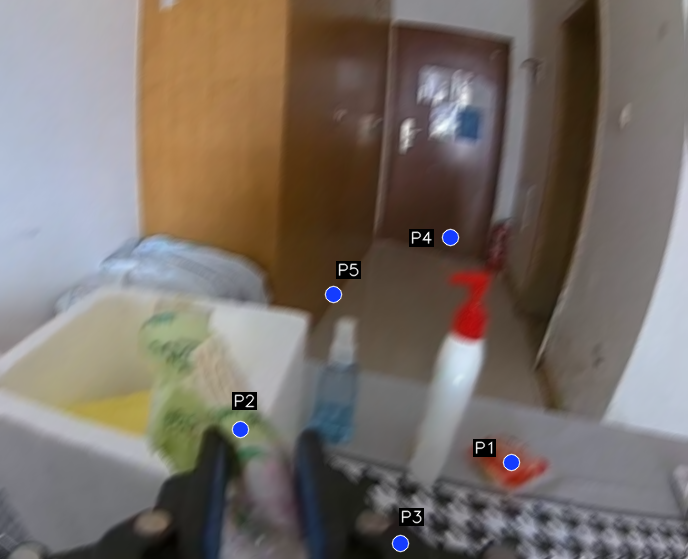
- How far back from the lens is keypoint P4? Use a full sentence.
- Along the camera's viewing axis, keypoint P4 is 381.9 centimetres out.
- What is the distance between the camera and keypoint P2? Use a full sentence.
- The estimated depth of keypoint P2 from the camera is 10.5 centimetres.
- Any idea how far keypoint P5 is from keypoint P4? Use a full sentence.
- The real-world distance between keypoint P5 and keypoint P4 is approximately 170.1 centimetres.
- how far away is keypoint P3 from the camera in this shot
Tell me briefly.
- Keypoint P3 is at a depth of 6.5 centimetres.
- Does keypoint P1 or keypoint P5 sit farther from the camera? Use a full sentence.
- From the camera's viewpoint, the farther of keypoint P1 and keypoint P5 is keypoint P5.
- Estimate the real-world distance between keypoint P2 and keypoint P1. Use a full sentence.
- The vector from keypoint P2 to keypoint P1 has a length of 36.6 centimetres.
